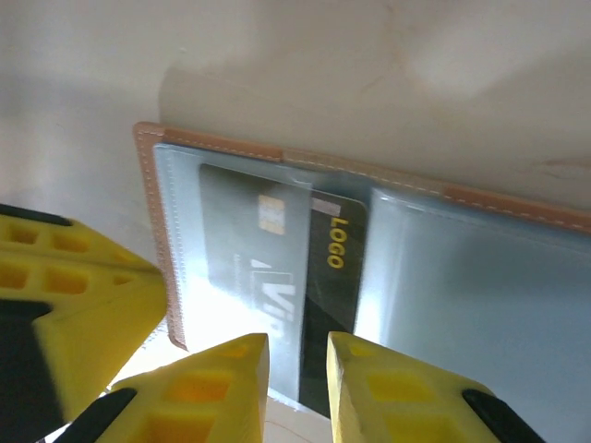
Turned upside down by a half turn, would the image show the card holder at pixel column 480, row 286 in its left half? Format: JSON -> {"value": "yes"}
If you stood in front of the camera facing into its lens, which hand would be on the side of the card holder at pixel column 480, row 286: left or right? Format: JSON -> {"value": "left"}
